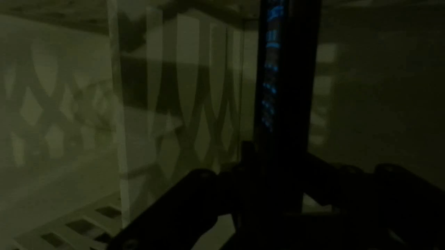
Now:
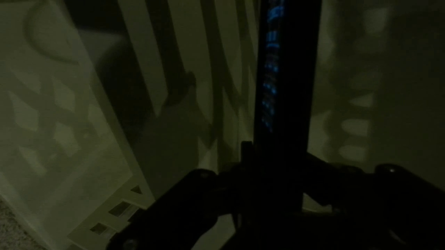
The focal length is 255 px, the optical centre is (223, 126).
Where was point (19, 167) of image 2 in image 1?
[4, 152]
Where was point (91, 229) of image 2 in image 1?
[42, 236]
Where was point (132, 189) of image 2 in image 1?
[97, 209]
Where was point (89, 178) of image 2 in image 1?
[59, 185]
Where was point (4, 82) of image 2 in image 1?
[26, 78]
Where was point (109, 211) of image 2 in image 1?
[67, 225]
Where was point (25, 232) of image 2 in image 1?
out of view
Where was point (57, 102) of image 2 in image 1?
[61, 108]
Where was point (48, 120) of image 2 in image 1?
[47, 120]
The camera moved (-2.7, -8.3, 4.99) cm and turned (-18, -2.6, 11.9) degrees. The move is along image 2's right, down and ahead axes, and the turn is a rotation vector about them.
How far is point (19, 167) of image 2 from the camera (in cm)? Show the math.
Same point in image 1: (4, 152)
Lens distortion: small
Corrected for the turn = (4, 152) rotated by (18, 2.6, -11.9) degrees = (27, 114)
Parallax in y = 114 − 167 = -53 px
Pixels from centre = 114 − 126 = -12 px
Depth = (focal length × move down − pixels from centre × move ahead) ÷ parallax = (255 × (-8.3) − (-12) × 4.99) ÷ (-53) = (-2116.5 − (-59.88)) ÷ (-53) = -2056.62 ÷ (-53) = 38.8 cm
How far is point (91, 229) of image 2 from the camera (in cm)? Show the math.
Same point in image 1: (42, 236)
Lens distortion: small
Corrected for the turn = (42, 236) rotated by (18, 2.6, -11.9) degrees = (90, 177)
Parallax in y = 177 − 229 = -52 px
Pixels from centre = 177 − 126 = 51 px
Depth = (focal length × move down − pixels from centre × move ahead) ÷ parallax = (255 × (-8.3) − 51 × 4.99) ÷ (-52) = (-2116.5 − 254.49) ÷ (-52) = -2370.99 ÷ (-52) = 45.6 cm
